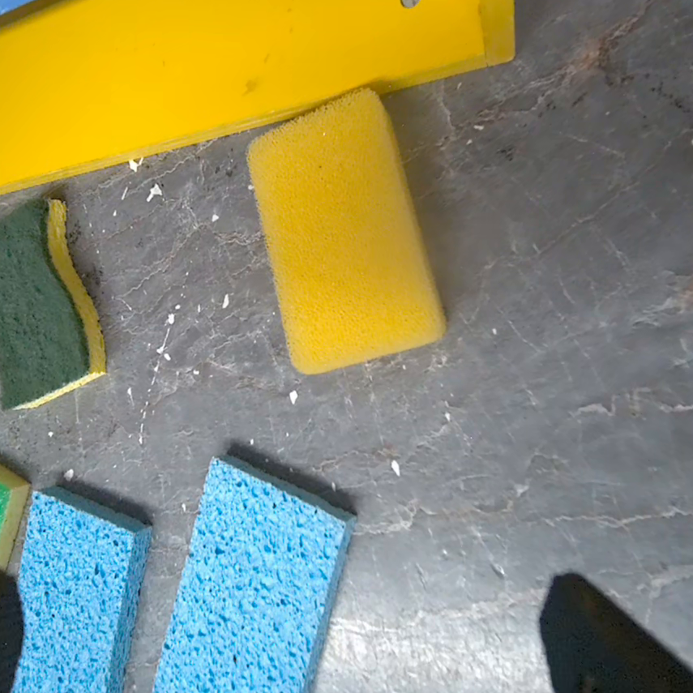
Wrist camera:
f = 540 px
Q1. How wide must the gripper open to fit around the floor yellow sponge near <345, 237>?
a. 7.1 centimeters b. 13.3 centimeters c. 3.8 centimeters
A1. a. 7.1 centimeters

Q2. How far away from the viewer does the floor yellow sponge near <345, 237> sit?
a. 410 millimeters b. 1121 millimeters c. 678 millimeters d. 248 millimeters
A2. d. 248 millimeters

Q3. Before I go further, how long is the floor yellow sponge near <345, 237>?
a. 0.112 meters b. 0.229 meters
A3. a. 0.112 meters

